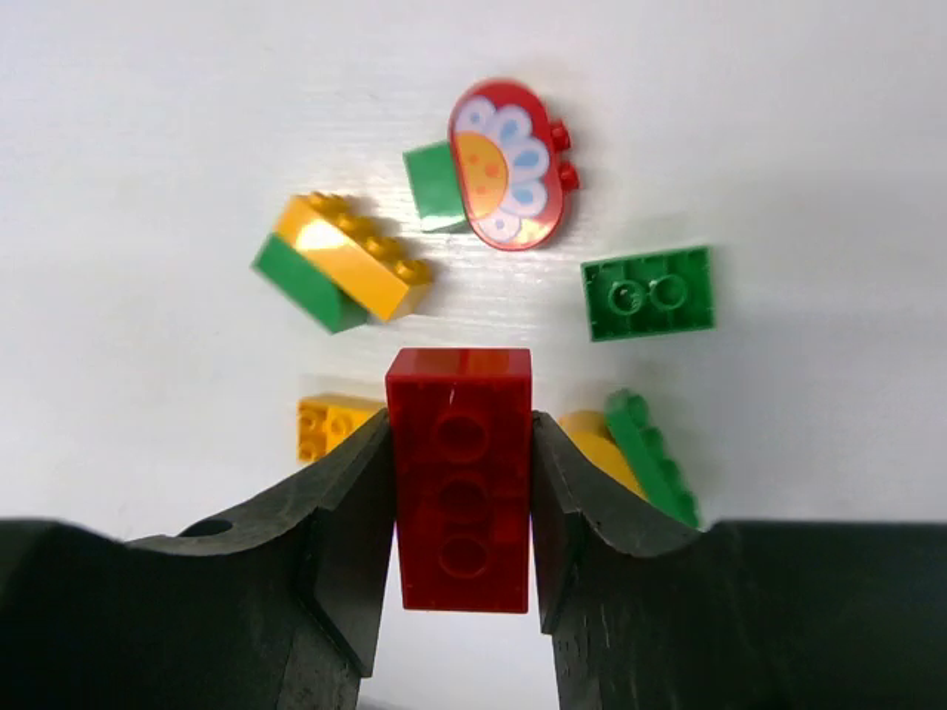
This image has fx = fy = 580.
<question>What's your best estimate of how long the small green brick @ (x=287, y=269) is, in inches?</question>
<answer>2.0</answer>
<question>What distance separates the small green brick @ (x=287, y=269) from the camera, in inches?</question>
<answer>9.7</answer>
